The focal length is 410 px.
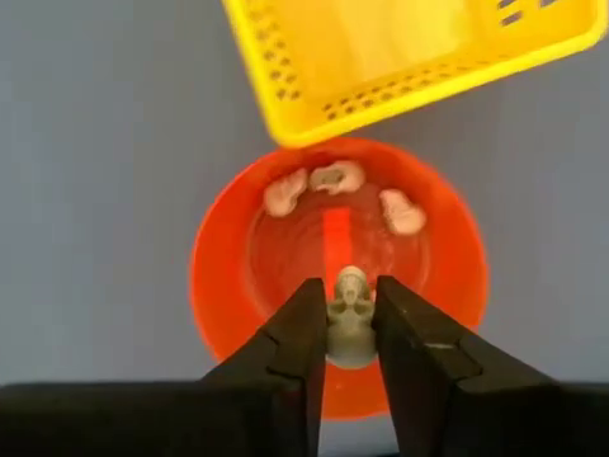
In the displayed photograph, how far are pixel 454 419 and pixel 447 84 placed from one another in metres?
0.105

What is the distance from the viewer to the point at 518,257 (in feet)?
0.652

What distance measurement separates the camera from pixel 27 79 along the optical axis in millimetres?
199

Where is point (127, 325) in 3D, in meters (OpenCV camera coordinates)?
(-0.095, 0.052, 0.222)

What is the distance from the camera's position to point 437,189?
0.159 meters

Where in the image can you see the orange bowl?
(339, 265)

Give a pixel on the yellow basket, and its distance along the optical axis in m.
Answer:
(404, 51), 0.180 m

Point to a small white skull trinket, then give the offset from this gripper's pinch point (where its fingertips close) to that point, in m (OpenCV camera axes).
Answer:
[352,315], offset (-0.002, 0.002, -0.013)

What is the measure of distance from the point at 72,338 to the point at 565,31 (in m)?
0.263

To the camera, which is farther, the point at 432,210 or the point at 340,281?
the point at 432,210

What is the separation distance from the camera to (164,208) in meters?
0.207

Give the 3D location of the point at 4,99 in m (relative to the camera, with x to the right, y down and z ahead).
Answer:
(-0.146, -0.063, 0.202)

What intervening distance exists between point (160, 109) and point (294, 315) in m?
0.154

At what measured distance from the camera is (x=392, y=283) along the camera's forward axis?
98 mm

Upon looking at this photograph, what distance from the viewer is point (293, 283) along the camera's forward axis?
0.684 feet

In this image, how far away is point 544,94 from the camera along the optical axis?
0.597 ft

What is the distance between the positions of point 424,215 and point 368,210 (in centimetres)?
2.7

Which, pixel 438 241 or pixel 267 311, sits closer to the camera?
pixel 438 241

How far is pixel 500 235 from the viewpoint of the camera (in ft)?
0.647

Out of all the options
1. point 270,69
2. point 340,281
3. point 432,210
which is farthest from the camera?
point 432,210
